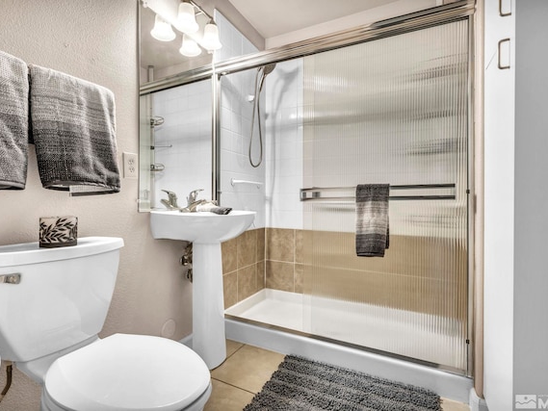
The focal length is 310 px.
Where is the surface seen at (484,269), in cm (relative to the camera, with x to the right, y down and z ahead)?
(84, 25, 125)

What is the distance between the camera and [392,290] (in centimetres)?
155

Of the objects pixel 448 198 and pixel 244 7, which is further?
pixel 244 7

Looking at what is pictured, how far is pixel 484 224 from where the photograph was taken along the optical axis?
1246mm

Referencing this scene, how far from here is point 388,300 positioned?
5.10 feet

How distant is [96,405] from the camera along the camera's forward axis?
67cm

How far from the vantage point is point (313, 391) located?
1.43 meters

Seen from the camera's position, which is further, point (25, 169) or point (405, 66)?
point (405, 66)

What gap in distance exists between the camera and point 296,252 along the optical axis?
2338 millimetres

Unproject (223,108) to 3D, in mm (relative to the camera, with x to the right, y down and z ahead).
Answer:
(-333, -644, 2019)

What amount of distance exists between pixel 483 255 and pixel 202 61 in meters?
1.80

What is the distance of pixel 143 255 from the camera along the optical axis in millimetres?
1502

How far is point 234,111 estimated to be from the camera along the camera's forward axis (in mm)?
2147

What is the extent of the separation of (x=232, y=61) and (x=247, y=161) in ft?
2.38

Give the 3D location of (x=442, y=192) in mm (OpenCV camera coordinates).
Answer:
(764, -57, 1414)

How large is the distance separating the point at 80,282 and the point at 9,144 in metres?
0.47

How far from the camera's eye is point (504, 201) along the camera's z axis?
971mm

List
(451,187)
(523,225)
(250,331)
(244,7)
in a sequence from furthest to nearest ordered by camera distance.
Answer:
(244,7)
(250,331)
(451,187)
(523,225)

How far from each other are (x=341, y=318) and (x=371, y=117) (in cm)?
105

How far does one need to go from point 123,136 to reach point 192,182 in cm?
52

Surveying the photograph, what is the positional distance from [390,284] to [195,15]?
1.84 meters

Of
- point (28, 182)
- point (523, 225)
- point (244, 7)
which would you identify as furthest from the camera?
point (244, 7)

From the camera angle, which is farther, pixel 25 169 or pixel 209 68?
pixel 209 68
